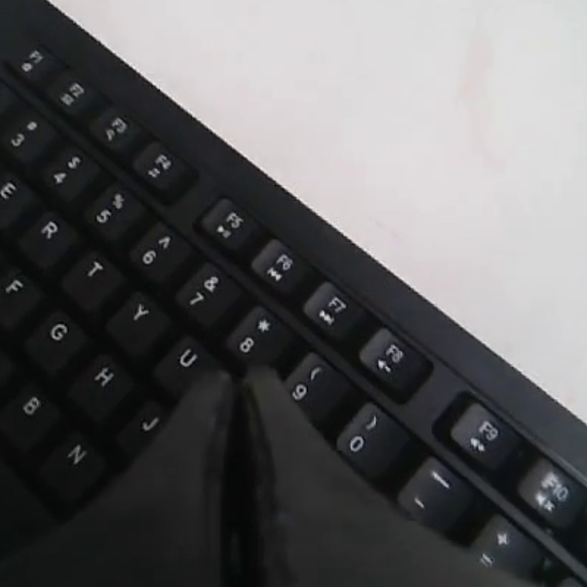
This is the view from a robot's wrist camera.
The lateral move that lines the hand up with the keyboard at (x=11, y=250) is 6.3 centimeters to the left.
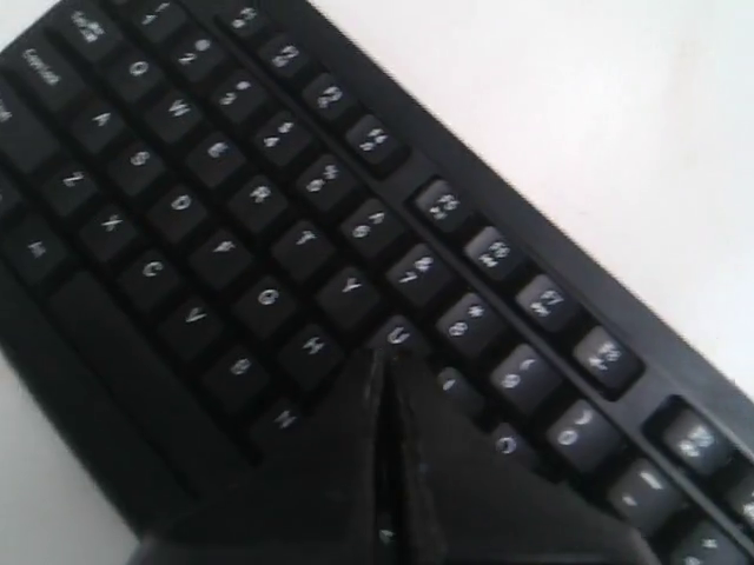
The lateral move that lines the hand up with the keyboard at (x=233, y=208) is 4.2 centimeters to the left.
